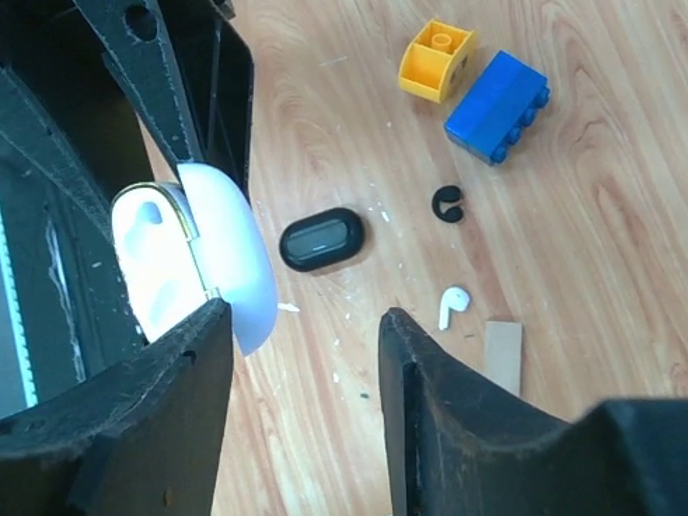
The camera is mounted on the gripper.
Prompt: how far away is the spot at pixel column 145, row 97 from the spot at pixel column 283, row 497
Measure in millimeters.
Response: 372

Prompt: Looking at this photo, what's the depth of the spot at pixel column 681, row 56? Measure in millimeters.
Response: 402

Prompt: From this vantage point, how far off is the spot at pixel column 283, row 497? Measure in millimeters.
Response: 456

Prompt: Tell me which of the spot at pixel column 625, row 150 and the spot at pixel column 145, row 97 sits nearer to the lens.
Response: spot at pixel column 145, row 97

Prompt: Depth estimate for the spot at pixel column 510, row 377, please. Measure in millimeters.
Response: 406

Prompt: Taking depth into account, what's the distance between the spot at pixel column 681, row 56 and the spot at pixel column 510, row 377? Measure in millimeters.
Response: 244

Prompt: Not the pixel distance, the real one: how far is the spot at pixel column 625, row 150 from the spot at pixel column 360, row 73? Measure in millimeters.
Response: 200

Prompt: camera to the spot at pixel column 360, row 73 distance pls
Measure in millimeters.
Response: 466

